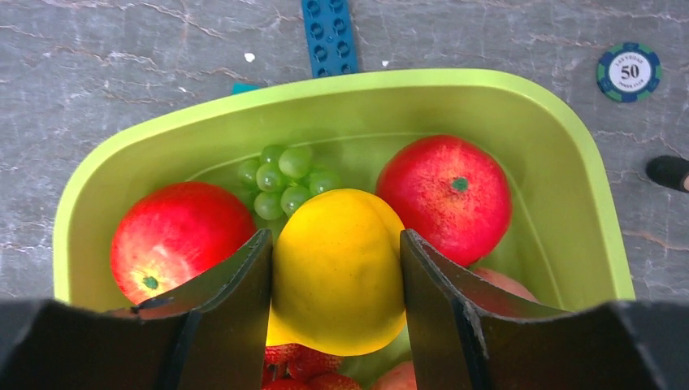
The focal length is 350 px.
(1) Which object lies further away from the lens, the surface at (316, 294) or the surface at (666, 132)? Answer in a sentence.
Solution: That would be the surface at (666, 132).
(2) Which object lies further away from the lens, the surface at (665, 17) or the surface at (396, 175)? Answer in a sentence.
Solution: That would be the surface at (665, 17).
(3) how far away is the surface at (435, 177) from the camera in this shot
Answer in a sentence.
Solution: The depth is 174 mm.
